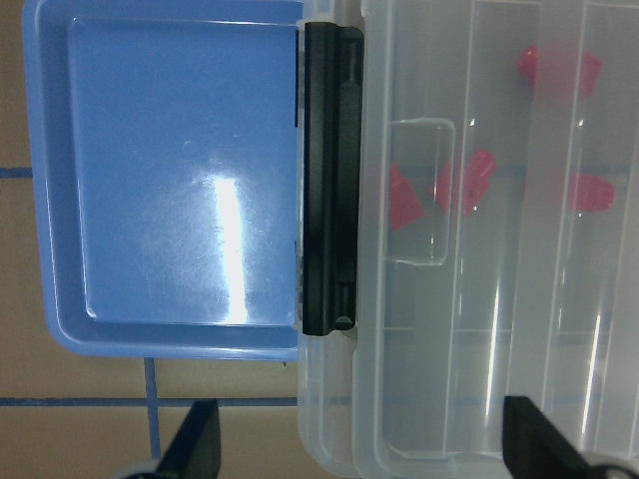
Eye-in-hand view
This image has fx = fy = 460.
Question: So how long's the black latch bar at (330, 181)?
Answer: 18.0cm

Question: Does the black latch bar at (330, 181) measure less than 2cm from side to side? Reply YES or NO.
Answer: NO

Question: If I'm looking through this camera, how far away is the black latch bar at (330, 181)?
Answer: 26.7cm

